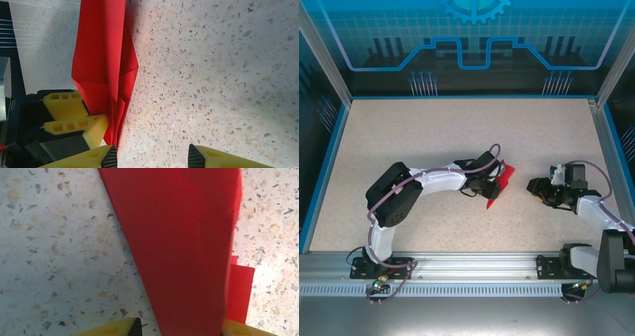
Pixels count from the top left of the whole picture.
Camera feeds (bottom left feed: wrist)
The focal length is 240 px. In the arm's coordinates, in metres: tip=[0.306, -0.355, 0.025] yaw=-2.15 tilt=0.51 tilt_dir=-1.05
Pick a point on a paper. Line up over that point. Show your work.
Paper: at (172, 217)
Where the gripper would land: (171, 322)
Gap right in the picture ≈ 0.001 m
Gap up in the picture ≈ 0.045 m
Picture right, in the arm's axes = (cos(yaw), sin(yaw)) = (cos(-2.15), sin(-2.15)) = (-0.547, -0.837)
Picture up, in the arm's axes = (-sin(yaw), cos(yaw)) = (0.837, -0.547)
Move = gap right × picture right + gap up × picture up = 0.001 × (-0.547, -0.837) + 0.045 × (0.837, -0.547) = (0.037, -0.025) m
Goal = tip + move = (0.306, -0.355) + (0.037, -0.025) = (0.343, -0.380) m
Distance to move = √(0.037² + (-0.025)²) = 0.045 m
Lined up before moving (within 0.02 m)? 0.045 ≥ 0.02, so no
